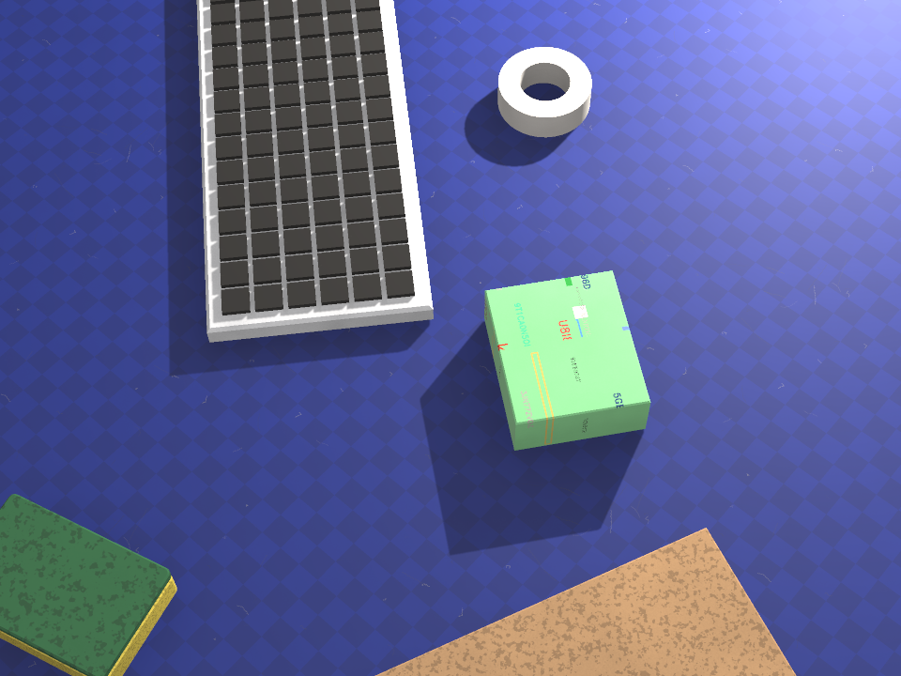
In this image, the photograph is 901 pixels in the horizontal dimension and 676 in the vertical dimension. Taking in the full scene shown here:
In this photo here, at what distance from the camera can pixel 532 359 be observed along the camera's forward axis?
80.6 centimetres

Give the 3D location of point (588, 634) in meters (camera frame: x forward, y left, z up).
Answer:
(0.672, -0.063, -0.135)

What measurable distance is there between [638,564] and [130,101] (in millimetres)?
470

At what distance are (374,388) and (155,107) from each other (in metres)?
0.26

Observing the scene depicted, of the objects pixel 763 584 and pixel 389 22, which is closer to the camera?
pixel 763 584

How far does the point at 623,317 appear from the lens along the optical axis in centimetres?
82.0

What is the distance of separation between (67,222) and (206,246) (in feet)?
0.31

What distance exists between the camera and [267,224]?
2.870 ft

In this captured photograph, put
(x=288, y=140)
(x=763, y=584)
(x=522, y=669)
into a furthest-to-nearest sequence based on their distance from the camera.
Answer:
(x=288, y=140) → (x=763, y=584) → (x=522, y=669)

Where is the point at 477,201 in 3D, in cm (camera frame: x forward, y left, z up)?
(90.3, -1.6, 8.4)

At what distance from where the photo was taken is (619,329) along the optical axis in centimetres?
81.6

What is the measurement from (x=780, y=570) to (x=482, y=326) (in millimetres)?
217

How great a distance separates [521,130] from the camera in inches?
36.60

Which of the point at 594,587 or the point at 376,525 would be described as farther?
the point at 376,525

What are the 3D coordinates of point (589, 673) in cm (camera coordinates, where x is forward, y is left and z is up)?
(66.2, -6.3, -15.1)

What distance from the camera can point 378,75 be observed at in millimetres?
940

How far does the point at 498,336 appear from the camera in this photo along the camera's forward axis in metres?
0.81

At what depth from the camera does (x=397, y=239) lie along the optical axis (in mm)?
868

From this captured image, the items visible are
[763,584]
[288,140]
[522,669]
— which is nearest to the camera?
[522,669]

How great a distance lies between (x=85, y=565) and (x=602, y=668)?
0.27 meters

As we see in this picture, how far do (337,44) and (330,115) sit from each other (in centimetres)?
5.9

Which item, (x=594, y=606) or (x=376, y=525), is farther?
(x=376, y=525)

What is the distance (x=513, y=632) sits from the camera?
2.208 feet
